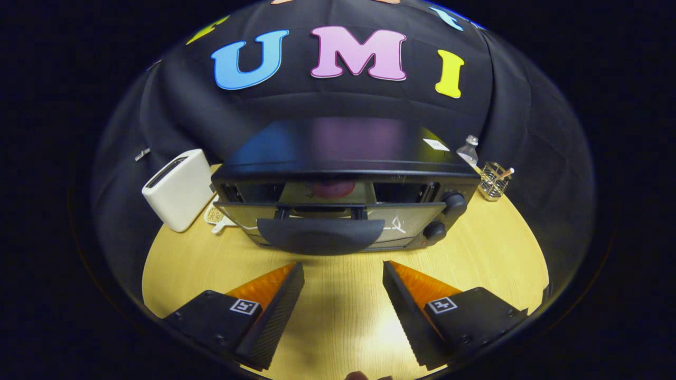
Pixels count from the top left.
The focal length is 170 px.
estimated depth of the spot at (x=218, y=230) = 10.9 inches
the spot at (x=369, y=303) distance from lens = 7.6 inches
depth at the spot at (x=489, y=192) = 13.9 inches
the spot at (x=469, y=238) z-depth = 10.6 inches
front-most of the spot at (x=379, y=79), the spot at (x=283, y=271) = The spot at (x=283, y=271)
the spot at (x=335, y=70) depth value = 18.3 inches
est. distance the spot at (x=469, y=238) to the spot at (x=489, y=192) = 8.2 inches
